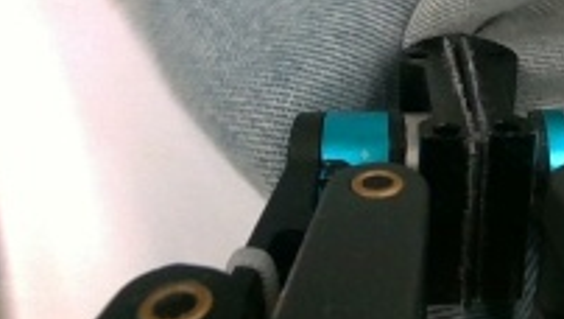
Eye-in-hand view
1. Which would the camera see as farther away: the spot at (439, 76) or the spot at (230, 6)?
The spot at (230, 6)
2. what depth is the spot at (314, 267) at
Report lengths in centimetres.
About 6.2 cm
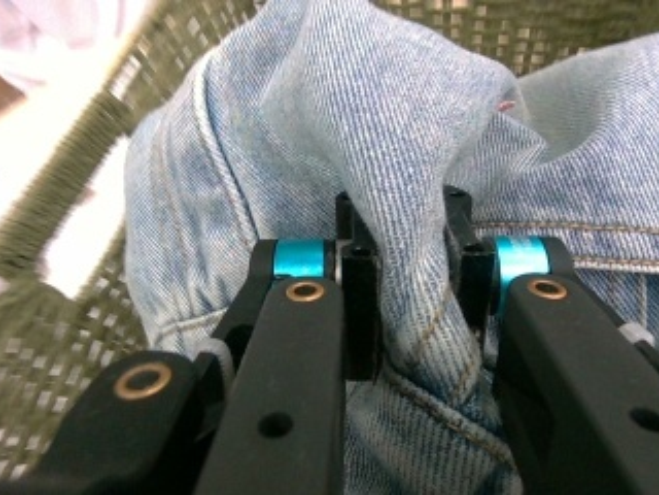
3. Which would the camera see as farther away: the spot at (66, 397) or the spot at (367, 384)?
The spot at (66, 397)
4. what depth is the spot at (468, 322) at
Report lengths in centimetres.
About 9.2 cm
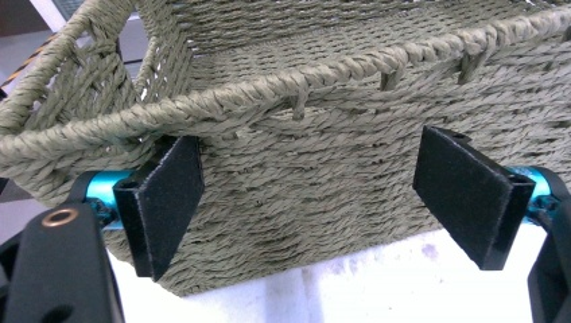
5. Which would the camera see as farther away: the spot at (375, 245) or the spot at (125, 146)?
The spot at (375, 245)
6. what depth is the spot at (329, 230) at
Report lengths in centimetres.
About 15.0 cm
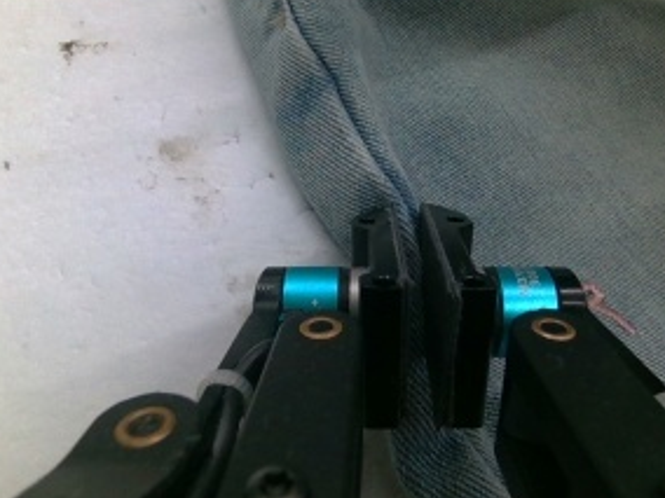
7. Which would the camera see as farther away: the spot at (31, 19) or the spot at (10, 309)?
The spot at (31, 19)
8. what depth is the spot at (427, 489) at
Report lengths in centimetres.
About 8.3 cm
